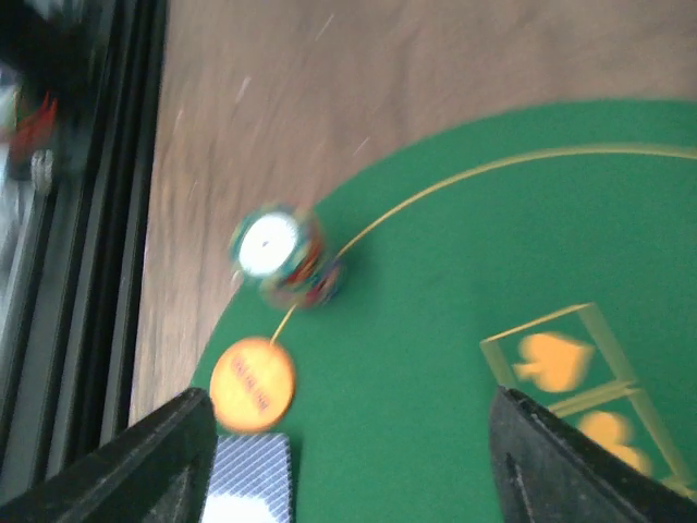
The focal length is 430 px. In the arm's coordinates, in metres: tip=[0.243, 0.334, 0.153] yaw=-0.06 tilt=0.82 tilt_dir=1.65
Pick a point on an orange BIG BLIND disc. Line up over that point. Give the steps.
Orange BIG BLIND disc: pixel (253, 380)
Where the gripper would land: (390, 421)
Gap right in the picture ~ -0.074 m
Gap up in the picture ~ 0.021 m
Picture right, in the arm's axes = (cos(yaw), sin(yaw)) = (cos(-0.06), sin(-0.06)) = (0.998, -0.060)
Picture up, in the arm's axes = (-sin(yaw), cos(yaw)) = (0.060, 0.998)
Move = gap right * picture right + gap up * picture up = -0.074 * (0.998, -0.060) + 0.021 * (0.060, 0.998) = (-0.073, 0.025) m
New position = tip + move = (0.243, 0.334) + (-0.073, 0.025) = (0.170, 0.359) m
Length of the move = sqrt((-0.073)**2 + 0.025**2) = 0.077 m
Lined up before moving (within 0.02 m)? 0.077 >= 0.02, so no
